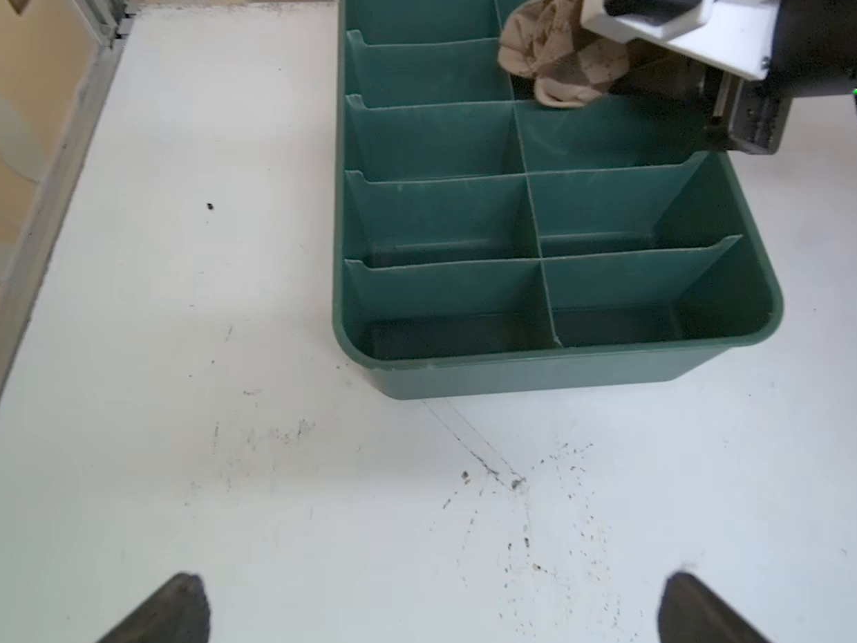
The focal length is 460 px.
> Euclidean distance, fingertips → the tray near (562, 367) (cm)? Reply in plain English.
Straight-line range from the fingertips to the tray near (562, 367): 17.9 cm.
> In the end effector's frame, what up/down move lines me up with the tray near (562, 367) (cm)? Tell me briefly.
You'd move 4.0 cm down.
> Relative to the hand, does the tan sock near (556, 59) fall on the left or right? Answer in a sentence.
Aligning the TCP with the tan sock near (556, 59) requires a shift to the right.
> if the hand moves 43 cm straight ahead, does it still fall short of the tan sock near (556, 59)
no
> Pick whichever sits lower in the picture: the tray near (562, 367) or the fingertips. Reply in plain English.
The fingertips are lower in the picture.
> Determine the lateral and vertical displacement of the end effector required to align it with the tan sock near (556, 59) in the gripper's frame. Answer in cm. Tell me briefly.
You'd move 7.7 cm to the right and 10.3 cm up.
